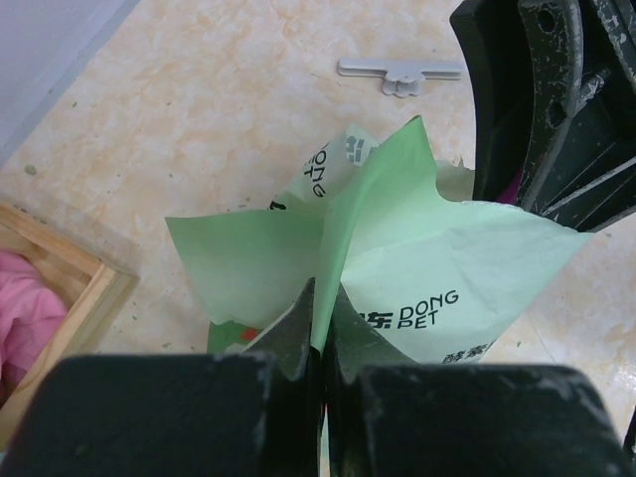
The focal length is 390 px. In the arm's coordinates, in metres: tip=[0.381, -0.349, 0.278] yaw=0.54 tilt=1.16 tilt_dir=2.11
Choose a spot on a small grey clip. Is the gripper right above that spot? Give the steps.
Small grey clip: at (404, 77)
Spot straight below the gripper: (325, 289)
Error right in the picture ≈ 0.088 m
Error up in the picture ≈ 0.285 m
Picture right, in the arm's axes = (cos(yaw), sin(yaw)) = (cos(0.54), sin(0.54)) = (0.858, 0.514)
Picture up, in the arm's axes = (-sin(yaw), cos(yaw)) = (-0.514, 0.858)
Move = error right * picture right + error up * picture up = 0.088 * (0.858, 0.514) + 0.285 * (-0.514, 0.858) = (-0.071, 0.290) m
Target = tip + move = (0.381, -0.349) + (-0.071, 0.290) = (0.310, -0.059) m
Length of the move = sqrt((-0.071)^2 + 0.290^2) = 0.299 m
Lined up (within 0.02 m)? 0.299 >= 0.02, so no
